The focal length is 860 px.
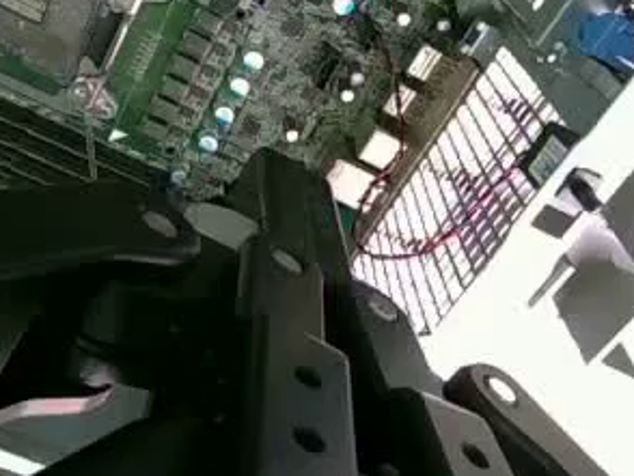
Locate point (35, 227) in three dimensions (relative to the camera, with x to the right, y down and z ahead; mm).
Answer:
(-34, -1, 101)

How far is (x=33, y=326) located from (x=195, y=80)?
0.844ft

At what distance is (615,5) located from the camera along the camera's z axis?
0.770 feet

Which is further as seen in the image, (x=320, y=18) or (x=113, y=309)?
(x=320, y=18)

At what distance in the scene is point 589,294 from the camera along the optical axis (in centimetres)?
42.7

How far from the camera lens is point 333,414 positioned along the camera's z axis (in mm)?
92

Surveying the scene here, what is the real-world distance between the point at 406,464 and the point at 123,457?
0.04 m

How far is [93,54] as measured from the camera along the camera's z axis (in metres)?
0.34

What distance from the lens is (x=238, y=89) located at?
34.6 cm

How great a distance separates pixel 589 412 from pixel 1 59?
1.168 feet

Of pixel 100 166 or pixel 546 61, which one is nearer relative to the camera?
pixel 546 61

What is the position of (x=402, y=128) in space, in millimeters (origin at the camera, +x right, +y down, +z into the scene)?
(33, -44, 348)

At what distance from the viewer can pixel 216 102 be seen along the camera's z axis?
0.36m

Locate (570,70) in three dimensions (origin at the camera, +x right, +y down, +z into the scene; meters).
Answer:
(0.068, -0.046, 0.243)

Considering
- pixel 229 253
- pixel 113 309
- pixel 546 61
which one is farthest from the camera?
pixel 546 61

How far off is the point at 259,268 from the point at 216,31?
23.6 cm

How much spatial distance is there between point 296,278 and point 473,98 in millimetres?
214

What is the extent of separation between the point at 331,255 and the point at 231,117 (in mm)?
221

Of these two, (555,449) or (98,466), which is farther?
(555,449)

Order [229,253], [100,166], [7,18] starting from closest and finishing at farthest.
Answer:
[229,253] < [7,18] < [100,166]

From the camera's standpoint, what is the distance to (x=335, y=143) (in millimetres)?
369

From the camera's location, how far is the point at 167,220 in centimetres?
12.0

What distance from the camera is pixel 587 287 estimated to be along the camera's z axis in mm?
430
